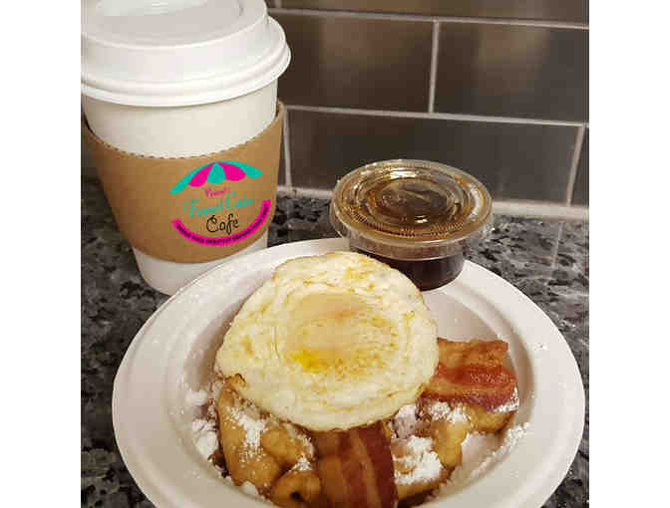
Seen from the camera, the fried egg at 331,342 lies at a depth of 0.40 m.
In real life, the plastic container lid at 410,209 is about 0.07 m long.
To fit around the fried egg at 331,342, the fingers should spread 0.08 m.
Comparing how far the plastic container lid at 410,209 and the egg yolk at 339,335 are from the camera, the farther is the plastic container lid.
The actual distance between the egg yolk at 339,335 and the cardboard cup sleeve at 193,196 is close to 0.11 m.
Measured across, the egg yolk at 339,335 comes to 0.04 m.
Side to side, the width of the cardboard cup sleeve at 193,196 is about 0.07 m.
